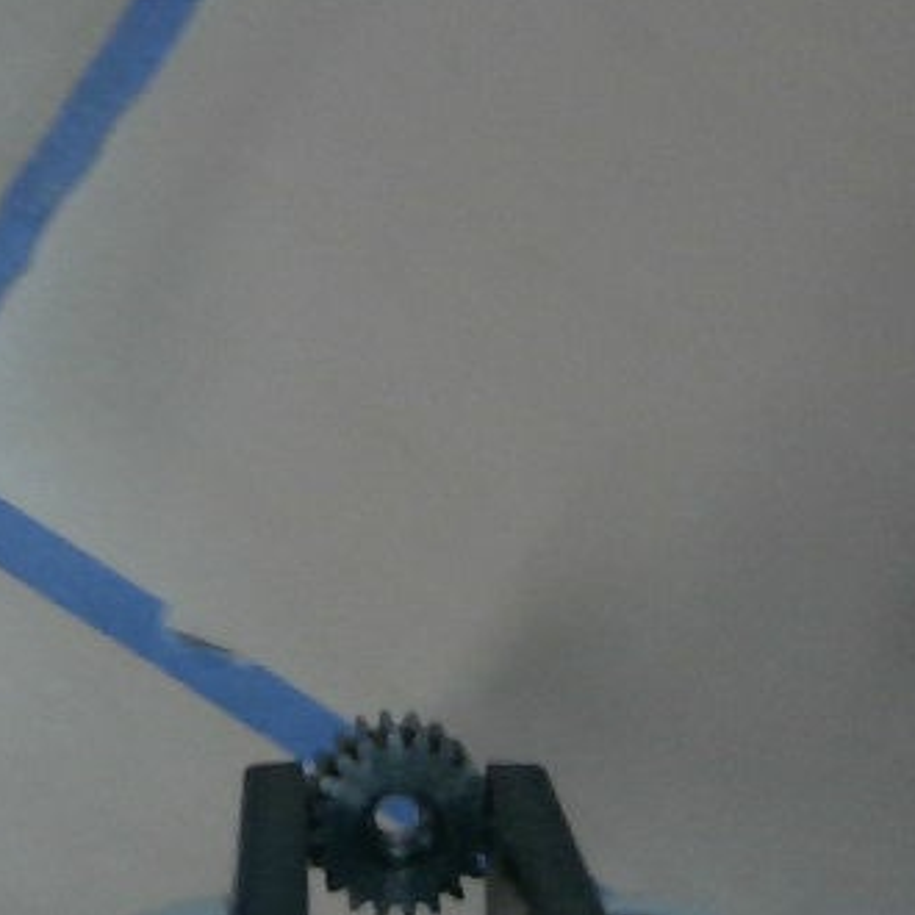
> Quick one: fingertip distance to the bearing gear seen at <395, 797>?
About 1.7 cm straight-line.
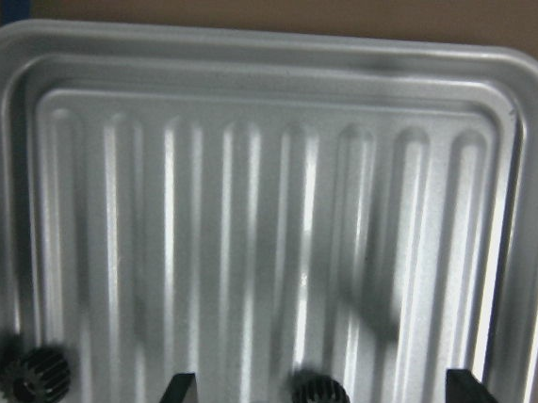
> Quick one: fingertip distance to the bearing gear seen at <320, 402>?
About 0.6 cm straight-line.
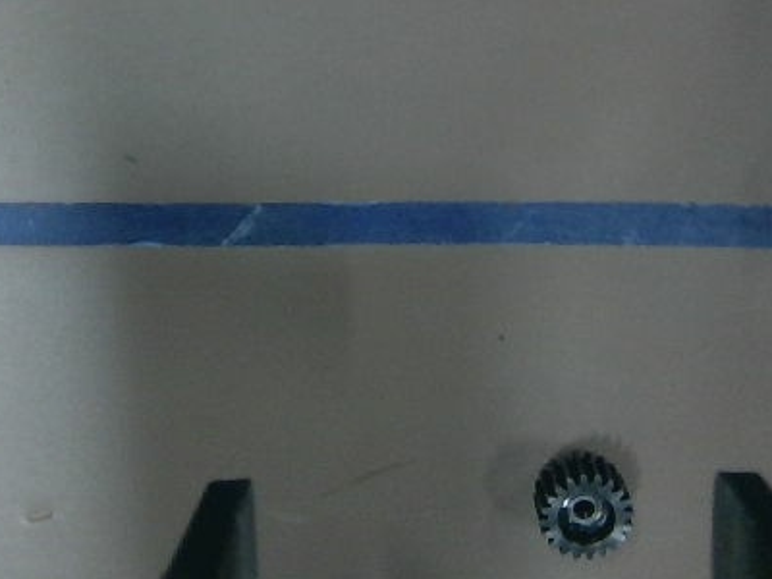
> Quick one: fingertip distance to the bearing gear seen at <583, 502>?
About 4.1 cm straight-line.
